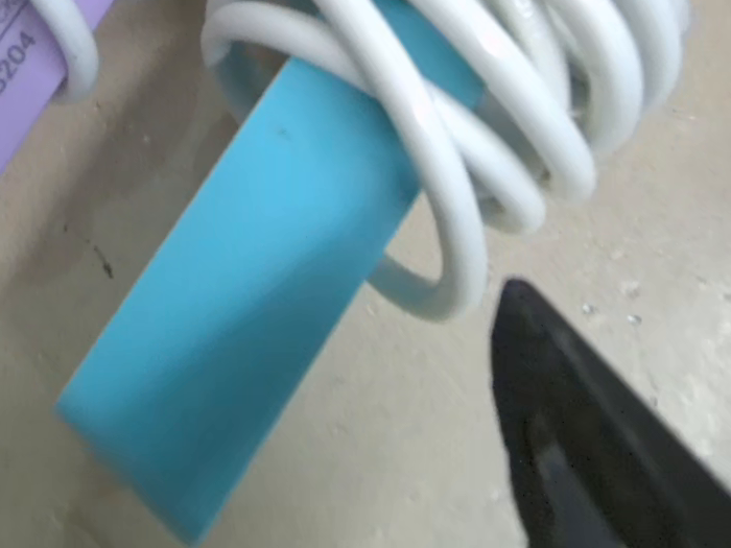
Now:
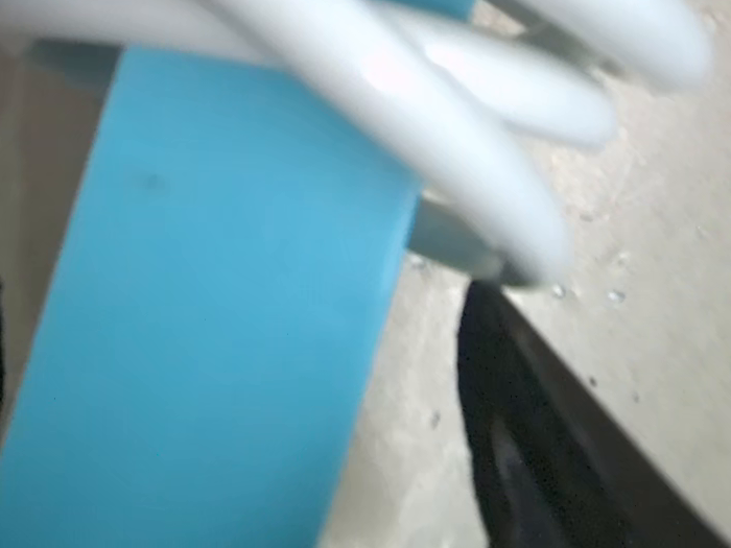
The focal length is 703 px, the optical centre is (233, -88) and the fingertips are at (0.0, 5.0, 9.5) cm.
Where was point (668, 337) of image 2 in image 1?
[678, 356]
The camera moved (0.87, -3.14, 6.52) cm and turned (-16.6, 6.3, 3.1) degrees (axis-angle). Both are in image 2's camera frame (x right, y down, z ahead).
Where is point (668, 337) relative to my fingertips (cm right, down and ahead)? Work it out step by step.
Match in image 1: (678, 356)
Lens distortion: small
Corrected for the turn = (678, 356) rotated by (16.6, -6.3, -3.1) degrees = (548, 76)
Disparity in y = 76 - 337 = -261 px
Pixels from centre = 76 - (-88) = 164 px
Depth = (focal length * move down - pixels from centre * move ahead) / disparity = (703 * (-3.14) - 164 * 6.52) / (-261) = (-2207.42 - 1069.28) / (-261) = -3276.7 / (-261) = 12.6 cm
Right of the camera ~ 7.8 cm
Down from the camera ~ 7.2 cm
Offset = (right, down, depth) - fingertips = (7.8, 7.2, 12.6) - (0.0, 5.0, 9.5) = (7.8, 2.2, 3.1) cm
Between the fingers? no
